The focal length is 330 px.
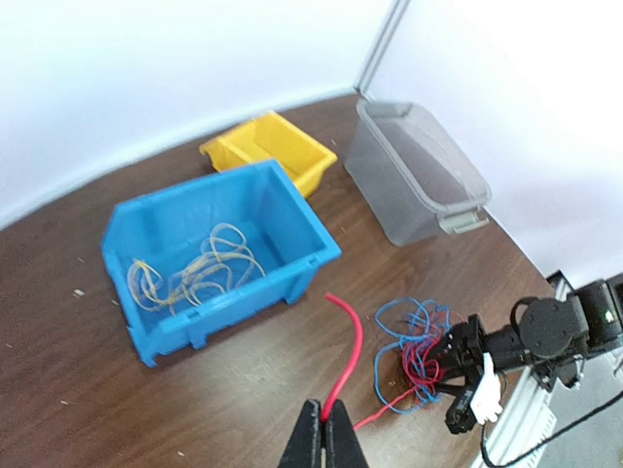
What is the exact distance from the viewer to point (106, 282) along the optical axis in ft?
1.195

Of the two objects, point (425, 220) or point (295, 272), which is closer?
point (295, 272)

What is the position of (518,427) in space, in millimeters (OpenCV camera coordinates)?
(329, 304, 417)

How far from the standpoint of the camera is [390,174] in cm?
48.3

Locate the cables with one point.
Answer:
(421, 349)

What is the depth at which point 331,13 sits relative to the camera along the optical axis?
0.547 meters

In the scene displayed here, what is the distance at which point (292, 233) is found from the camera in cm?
40.9

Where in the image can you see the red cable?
(358, 342)

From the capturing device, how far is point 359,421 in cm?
37.1

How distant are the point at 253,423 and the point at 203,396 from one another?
6.6 cm

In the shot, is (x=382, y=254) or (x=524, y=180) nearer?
(x=382, y=254)

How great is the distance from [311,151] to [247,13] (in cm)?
26.2

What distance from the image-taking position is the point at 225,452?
30.8 centimetres

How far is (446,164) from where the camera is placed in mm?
558

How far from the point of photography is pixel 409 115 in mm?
584

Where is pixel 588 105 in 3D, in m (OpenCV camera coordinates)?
(0.524, -0.270, 0.452)

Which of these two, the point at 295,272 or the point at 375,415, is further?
the point at 375,415

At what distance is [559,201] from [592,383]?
1.376ft

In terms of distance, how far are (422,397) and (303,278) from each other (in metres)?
0.242
